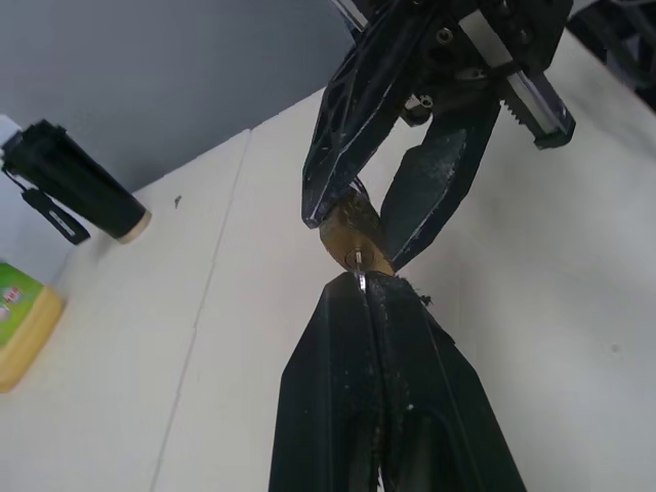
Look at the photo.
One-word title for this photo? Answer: Handover
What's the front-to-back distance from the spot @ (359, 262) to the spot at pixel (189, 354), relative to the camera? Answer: 0.240 m more distance.
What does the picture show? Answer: Two dark robot grippers meet at a small brass-coloured piece above a white surface, with a black cylinder and a green and yellow item off to the left.
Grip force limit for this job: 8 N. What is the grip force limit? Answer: 8 N
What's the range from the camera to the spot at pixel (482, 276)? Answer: I'd say 0.237 m.
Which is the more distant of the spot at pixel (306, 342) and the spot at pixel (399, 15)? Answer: The spot at pixel (399, 15) lies farther out.
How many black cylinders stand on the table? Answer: One
